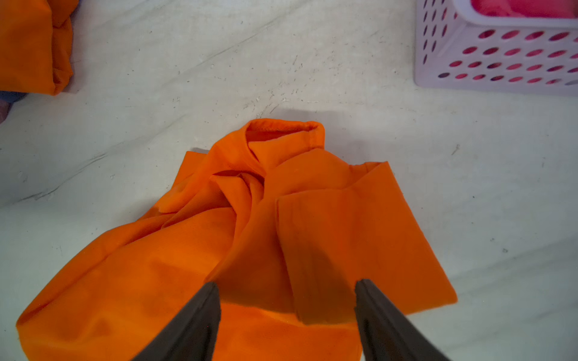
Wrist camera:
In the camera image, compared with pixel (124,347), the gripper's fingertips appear higher.
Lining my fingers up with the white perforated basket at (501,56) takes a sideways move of 164mm to the right.
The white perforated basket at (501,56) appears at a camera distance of 156mm.
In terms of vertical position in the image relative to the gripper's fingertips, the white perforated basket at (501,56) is further up.
